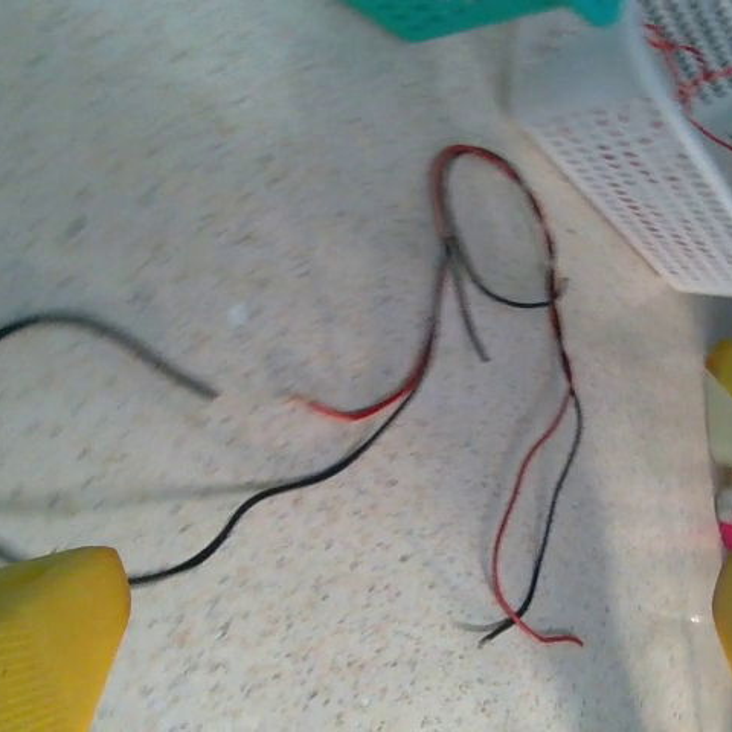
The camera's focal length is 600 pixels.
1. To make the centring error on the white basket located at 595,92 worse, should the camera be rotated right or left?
Left
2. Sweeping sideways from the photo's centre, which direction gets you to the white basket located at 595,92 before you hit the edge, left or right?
Right
